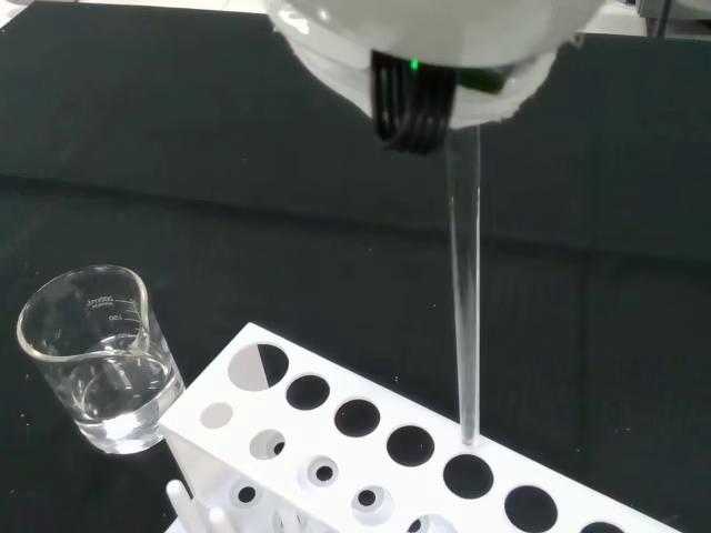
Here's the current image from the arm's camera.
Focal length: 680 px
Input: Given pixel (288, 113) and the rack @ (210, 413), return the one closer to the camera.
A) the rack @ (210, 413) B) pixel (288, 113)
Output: A
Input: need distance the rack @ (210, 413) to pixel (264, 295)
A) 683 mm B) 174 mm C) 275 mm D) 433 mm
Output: B
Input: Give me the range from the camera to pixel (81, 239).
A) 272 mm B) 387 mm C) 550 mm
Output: C
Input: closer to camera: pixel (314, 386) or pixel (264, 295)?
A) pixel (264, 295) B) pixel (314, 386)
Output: B
